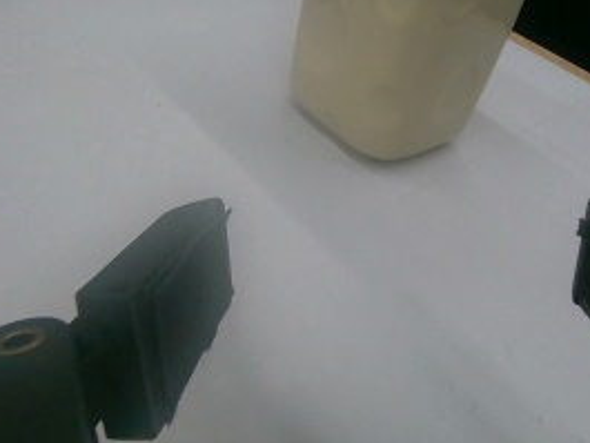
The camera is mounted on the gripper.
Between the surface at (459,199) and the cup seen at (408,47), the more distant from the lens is the surface at (459,199).
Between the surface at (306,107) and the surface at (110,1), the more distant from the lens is the surface at (110,1).
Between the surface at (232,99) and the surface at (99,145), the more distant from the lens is the surface at (232,99).
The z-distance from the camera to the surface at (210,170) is 21.4 cm.
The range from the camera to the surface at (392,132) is 21.8 cm.
